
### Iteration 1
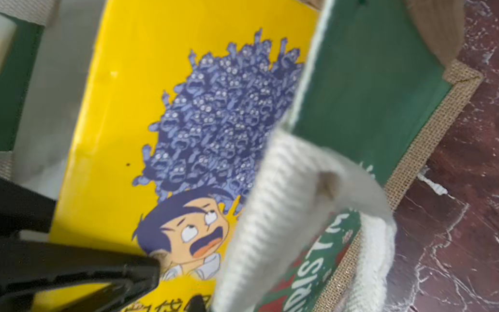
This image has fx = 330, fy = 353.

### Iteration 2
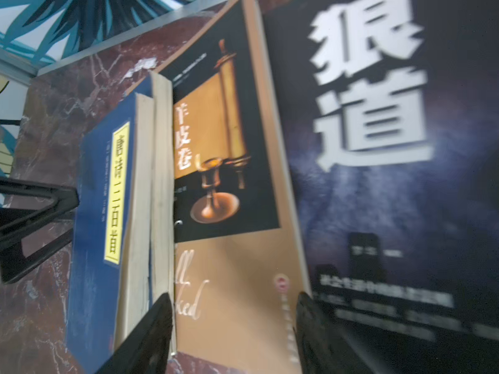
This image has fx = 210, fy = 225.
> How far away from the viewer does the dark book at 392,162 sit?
4.1 in
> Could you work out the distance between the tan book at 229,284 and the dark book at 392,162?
3.9 in
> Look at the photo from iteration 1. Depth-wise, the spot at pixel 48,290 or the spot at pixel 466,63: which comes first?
The spot at pixel 48,290
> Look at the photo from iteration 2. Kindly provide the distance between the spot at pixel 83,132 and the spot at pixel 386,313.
12.8 in
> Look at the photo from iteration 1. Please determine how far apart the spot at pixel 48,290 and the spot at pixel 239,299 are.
3.4 in
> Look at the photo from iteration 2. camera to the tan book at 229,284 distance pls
4.6 in
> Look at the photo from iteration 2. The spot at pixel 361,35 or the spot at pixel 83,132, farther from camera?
The spot at pixel 83,132
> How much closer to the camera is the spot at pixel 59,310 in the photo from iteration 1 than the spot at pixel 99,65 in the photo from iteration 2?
4.4 in
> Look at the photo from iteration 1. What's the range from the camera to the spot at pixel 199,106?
4.7 in
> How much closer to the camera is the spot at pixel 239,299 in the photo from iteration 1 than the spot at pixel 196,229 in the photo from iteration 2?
2.3 in
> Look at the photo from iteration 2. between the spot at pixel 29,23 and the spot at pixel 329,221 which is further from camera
The spot at pixel 29,23
